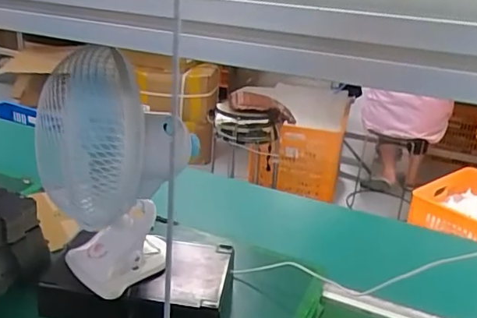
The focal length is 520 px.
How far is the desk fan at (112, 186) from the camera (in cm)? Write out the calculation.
Endpoints: (106, 45), (106, 299)
Real span ≈ 31.3 cm
Span in pixels = 299 − 45 = 254 px
Distance = focal length × real span / span in pixels = 520 × 31.3 / 254 = 64.1 cm
